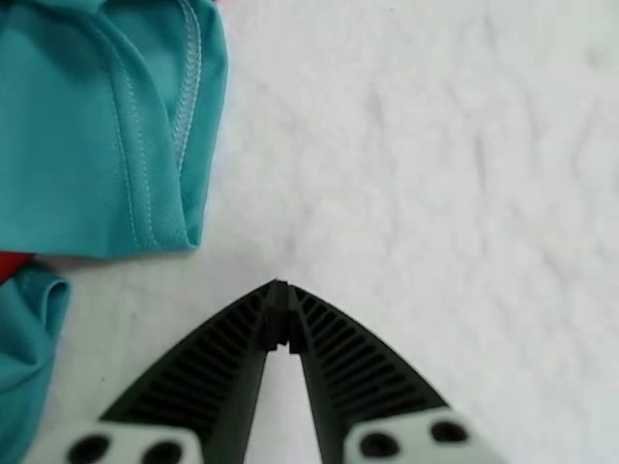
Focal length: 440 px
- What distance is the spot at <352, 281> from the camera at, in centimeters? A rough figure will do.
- Roughly 15 cm.
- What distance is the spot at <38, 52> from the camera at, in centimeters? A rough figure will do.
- Roughly 13 cm.
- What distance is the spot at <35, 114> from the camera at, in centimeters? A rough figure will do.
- Roughly 13 cm.
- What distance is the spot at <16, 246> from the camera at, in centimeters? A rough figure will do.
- Roughly 13 cm.
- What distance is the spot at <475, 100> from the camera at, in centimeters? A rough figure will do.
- Roughly 15 cm.
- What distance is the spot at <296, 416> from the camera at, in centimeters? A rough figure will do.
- Roughly 14 cm.
